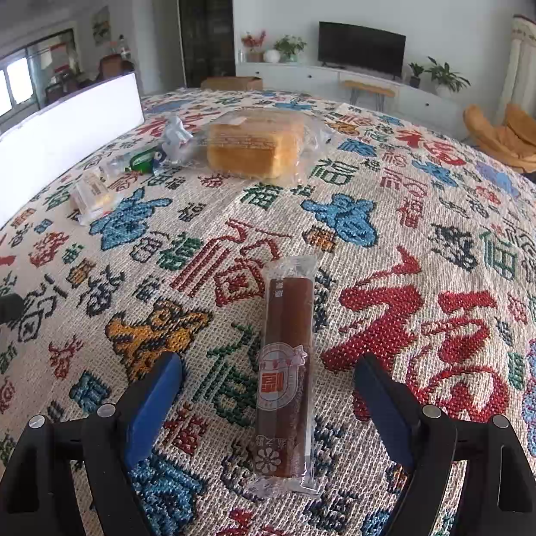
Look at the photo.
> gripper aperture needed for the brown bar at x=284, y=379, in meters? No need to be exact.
0.02 m
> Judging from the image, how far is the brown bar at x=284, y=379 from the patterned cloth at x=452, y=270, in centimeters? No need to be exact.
14 cm
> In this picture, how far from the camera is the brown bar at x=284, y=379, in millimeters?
98 mm
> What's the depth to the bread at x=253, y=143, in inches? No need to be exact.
7 in
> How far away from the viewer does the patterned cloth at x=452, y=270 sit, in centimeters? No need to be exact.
15 cm
